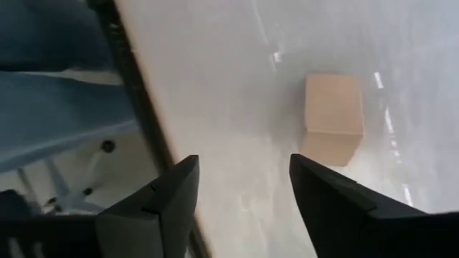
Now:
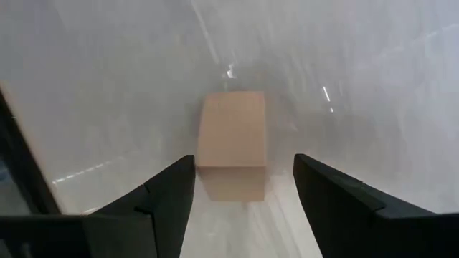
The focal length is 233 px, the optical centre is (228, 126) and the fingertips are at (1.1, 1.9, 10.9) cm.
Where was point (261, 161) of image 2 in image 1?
[356, 130]
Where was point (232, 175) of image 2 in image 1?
[329, 141]
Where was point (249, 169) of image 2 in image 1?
[345, 137]
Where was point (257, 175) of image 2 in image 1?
[349, 142]
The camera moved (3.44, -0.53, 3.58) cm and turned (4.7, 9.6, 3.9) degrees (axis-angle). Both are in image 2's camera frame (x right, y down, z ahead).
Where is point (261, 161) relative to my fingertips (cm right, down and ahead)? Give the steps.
Match in image 1: (356, 130)
Lens distortion: small
With the camera's turn undone = (356, 130) rotated by (-4.7, -9.6, -3.9) degrees = (310, 141)
Disparity in x = 310 − 261 = 49 px
Pixels from centre = 310 − 228 = 82 px
Depth = (focal length × move right − pixels from centre × move ahead) / disparity = (233 × 3.44 − 82 × 3.58) / 49 = (801.52 − 293.56) / 49 = 507.96 / 49 = 10.4 cm
Right of the camera = (x − centre x) × depth / focal length = (261 − 228) × 10.4 / 233 = 1.5 cm
Down from the camera = (y − centre y) × depth / focal length = (161 − 126) × 10.4 / 233 = 1.6 cm
From the fingertips = (right, down, depth) − fingertips = (1.5, 1.6, 10.4) − (1.1, 1.9, 10.9) = (0.4, -0.3, -0.5) cm
If I closed now, would that point be between the fingertips? yes
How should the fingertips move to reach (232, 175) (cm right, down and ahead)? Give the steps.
Match in image 1: (329, 141)
Lens distortion: small
With the camera's turn undone = (329, 141) rotated by (-4.7, -9.6, -3.9) degrees = (287, 154)
Disparity in x = 287 − 232 = 55 px
Pixels from centre = 287 − 228 = 59 px
Depth = (focal length × move right − pixels from centre × move ahead) / disparity = (233 × 3.44 − 59 × 3.58) / 55 = (801.52 − 211.22) / 55 = 590.3 / 55 = 10.7 cm
Right of the camera = (x − centre x) × depth / focal length = (232 − 228) × 10.7 / 233 = 0.2 cm
Down from the camera = (y − centre y) × depth / focal length = (175 − 126) × 10.7 / 233 = 2.3 cm
From the fingertips = (right, down, depth) − fingertips = (0.2, 2.3, 10.7) − (1.1, 1.9, 10.9) = (-0.9, 0.4, -0.2) cm
If I closed now, would that point be between the fingertips? yes
